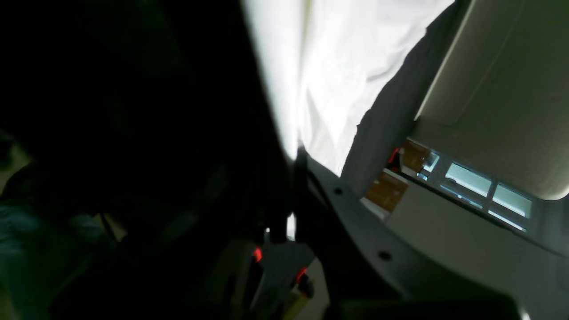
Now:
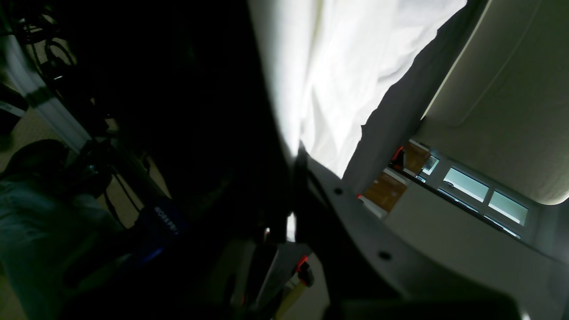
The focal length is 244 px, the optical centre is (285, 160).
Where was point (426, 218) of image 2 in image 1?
[430, 216]
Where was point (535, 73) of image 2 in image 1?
[527, 67]
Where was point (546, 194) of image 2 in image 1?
[546, 189]
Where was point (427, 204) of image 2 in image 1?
[429, 202]
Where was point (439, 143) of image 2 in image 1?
[435, 142]
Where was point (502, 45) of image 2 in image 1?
[493, 41]
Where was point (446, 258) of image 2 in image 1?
[452, 256]
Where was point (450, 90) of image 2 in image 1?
[442, 89]
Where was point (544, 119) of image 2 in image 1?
[540, 114]
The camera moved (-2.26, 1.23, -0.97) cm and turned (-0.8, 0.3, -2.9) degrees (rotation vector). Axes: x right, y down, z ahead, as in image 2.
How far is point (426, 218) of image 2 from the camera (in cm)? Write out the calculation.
In image 1: (430, 216)
Lens distortion: small
Corrected for the turn = (430, 216) rotated by (0.8, -0.3, 2.9) degrees = (425, 219)
Disparity in x = 425 − 426 = -1 px, too small to triangulate
Depth by eye ≈ 209.0 cm
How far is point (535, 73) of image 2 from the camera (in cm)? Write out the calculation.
In image 1: (527, 67)
Lens distortion: small
Corrected for the turn = (527, 67) rotated by (0.8, -0.3, 2.9) degrees = (530, 76)
Disparity in x = 530 − 535 = -5 px, too small to triangulate
Depth by eye ≈ 59.4 cm
